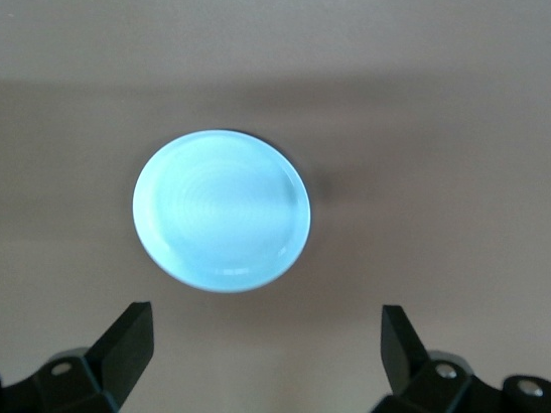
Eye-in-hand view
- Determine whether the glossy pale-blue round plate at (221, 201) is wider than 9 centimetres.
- Yes.
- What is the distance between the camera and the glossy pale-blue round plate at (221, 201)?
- 417 millimetres.
